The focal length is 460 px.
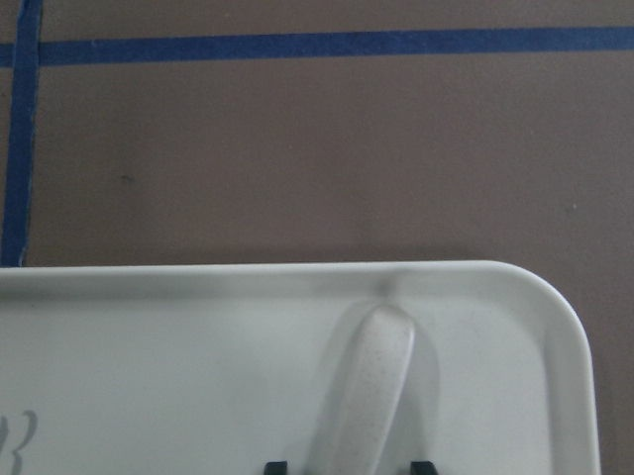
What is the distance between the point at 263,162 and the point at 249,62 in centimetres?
4.0

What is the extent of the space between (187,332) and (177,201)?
48 mm

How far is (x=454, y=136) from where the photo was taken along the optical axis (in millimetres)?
174

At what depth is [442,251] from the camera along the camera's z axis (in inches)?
6.63

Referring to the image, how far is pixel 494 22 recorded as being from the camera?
18.0 centimetres

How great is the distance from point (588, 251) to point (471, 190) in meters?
0.048

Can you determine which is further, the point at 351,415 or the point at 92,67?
the point at 92,67

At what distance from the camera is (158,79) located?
178 mm

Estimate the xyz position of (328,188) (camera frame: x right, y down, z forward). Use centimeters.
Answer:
(0.4, -1.9, 17.2)

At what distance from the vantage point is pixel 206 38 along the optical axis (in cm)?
18.0

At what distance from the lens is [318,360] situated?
0.160 metres

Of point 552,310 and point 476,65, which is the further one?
point 476,65

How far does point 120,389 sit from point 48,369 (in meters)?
0.027

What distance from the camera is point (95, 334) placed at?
0.531 feet

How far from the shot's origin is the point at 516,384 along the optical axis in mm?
159

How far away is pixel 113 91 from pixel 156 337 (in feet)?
0.313

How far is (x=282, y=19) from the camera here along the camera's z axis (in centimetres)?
18.0

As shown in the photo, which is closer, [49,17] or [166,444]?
[166,444]

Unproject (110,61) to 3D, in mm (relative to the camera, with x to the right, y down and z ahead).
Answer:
(-80, -69, 179)

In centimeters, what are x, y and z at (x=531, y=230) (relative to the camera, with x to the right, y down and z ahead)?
(7.9, -0.4, 16.9)
